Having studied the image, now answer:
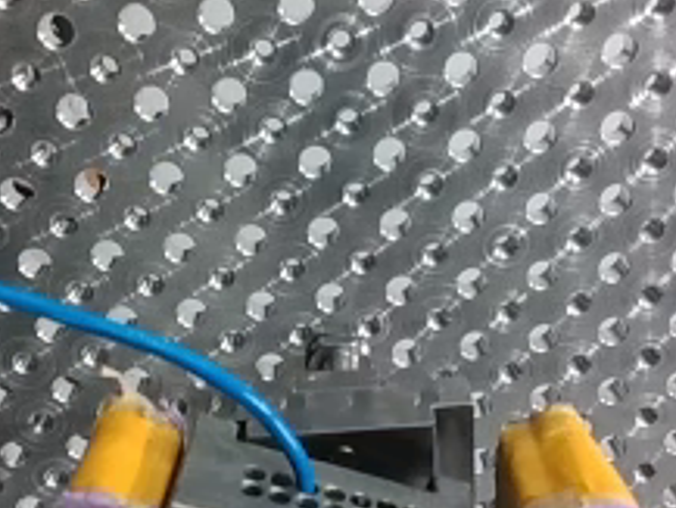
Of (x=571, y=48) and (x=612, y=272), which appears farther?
(x=612, y=272)

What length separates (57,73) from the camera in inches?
9.47

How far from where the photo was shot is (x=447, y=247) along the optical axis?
0.261 m

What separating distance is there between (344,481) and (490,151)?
124 mm

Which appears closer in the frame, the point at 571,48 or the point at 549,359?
the point at 571,48

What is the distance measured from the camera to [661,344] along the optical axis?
10.82 inches

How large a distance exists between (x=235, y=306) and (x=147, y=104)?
61mm

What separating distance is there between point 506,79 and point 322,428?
127 millimetres

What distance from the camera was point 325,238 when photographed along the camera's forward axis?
259mm

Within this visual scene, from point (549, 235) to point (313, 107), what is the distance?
7.5 cm

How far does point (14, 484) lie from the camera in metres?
0.285

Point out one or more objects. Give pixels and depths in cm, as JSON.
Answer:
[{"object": "dark connector", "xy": [353, 503], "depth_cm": 15.3}]

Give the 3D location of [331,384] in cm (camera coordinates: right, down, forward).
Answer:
(-0.1, 2.3, 16.3)

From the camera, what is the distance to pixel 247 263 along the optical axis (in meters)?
0.261

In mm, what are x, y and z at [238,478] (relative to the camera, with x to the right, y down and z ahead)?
(-16, 36, 151)

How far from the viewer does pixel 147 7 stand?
23.5cm

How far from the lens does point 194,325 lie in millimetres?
268
